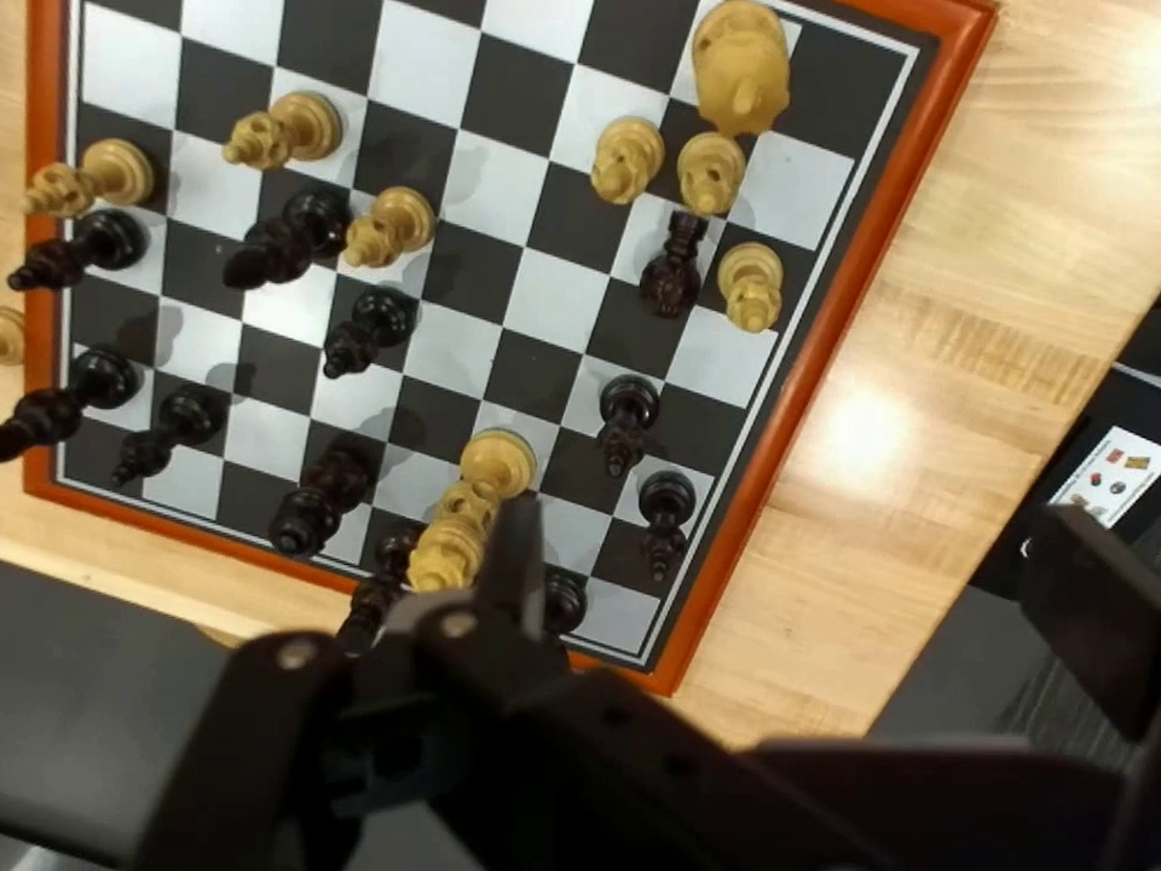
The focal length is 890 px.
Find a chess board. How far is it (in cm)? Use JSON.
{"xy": [474, 86], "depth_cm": 35.8}
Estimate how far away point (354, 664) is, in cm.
11.0
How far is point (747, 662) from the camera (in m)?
0.501
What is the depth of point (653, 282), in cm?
36.6
